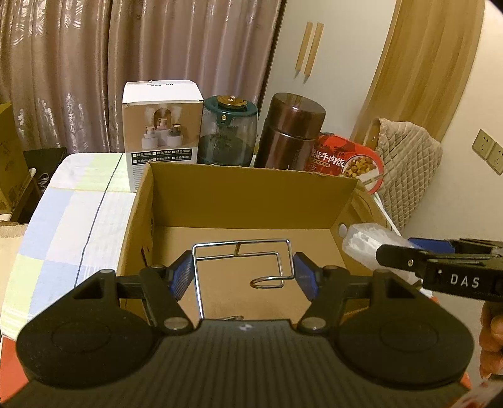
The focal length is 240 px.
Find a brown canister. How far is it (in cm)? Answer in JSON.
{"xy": [294, 120], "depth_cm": 40.8}
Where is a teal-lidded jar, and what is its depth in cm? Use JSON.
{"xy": [229, 118], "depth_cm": 38.9}
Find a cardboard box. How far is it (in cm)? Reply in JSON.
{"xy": [161, 105], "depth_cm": 32.7}
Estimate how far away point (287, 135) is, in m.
0.427
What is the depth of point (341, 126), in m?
0.651
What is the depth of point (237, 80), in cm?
123.7
